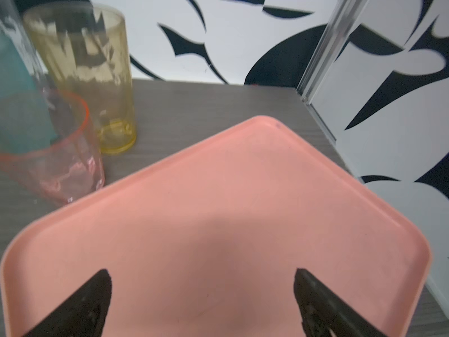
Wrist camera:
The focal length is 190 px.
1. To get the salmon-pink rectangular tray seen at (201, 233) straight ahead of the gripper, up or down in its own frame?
down
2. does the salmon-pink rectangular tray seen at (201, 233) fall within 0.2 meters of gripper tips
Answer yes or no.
yes
